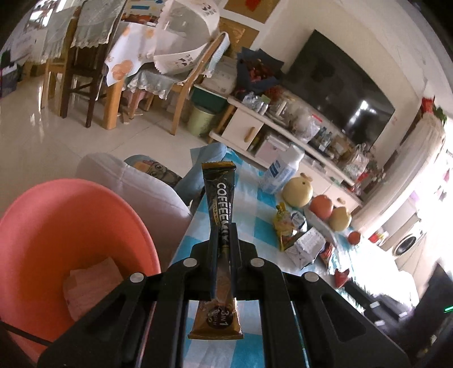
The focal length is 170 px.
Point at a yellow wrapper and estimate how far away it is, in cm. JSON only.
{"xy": [283, 224], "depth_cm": 32.4}
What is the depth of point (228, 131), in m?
1.365
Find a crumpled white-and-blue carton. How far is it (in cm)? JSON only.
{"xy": [307, 249], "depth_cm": 29.6}
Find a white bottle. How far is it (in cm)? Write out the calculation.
Pixel: (283, 170)
Opposite edges: (272, 163), (291, 178)
Apparent size = √((291 - 272)² + (178 - 163)²) = 24 px
Physical size ≈ 5.8 cm
Distance from the camera = focal length × physical size / apparent size = 170 × 5.8 / 24 = 41.1 cm
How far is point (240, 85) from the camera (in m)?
1.247
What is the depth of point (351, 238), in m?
0.460
